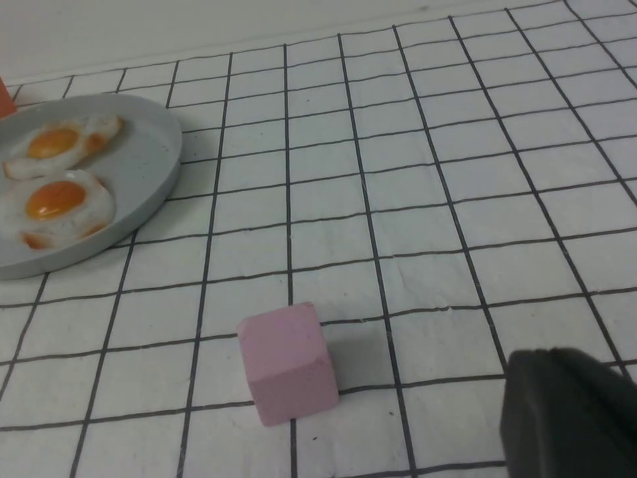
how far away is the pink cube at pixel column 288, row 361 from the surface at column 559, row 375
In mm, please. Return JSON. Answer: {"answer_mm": 155}
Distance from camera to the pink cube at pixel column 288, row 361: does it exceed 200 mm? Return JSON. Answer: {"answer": true}
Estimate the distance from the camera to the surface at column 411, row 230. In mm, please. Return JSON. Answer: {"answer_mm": 342}
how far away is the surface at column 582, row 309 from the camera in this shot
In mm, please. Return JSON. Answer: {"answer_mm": 287}
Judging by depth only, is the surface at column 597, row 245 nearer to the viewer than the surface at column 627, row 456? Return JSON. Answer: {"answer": false}
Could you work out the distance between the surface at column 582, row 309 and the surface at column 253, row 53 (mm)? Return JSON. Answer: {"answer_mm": 365}
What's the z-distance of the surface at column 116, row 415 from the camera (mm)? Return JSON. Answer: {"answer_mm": 277}
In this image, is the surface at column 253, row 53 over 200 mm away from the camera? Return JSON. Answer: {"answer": true}
